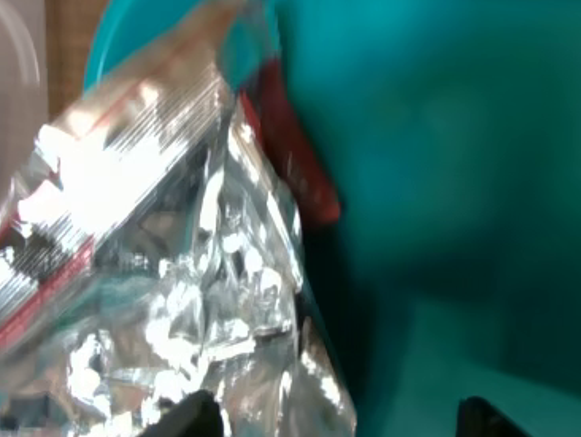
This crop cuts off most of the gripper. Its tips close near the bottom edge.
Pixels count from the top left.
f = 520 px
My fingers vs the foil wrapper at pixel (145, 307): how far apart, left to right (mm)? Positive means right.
-39
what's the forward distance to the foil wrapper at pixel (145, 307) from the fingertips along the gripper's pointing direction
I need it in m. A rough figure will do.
0.02
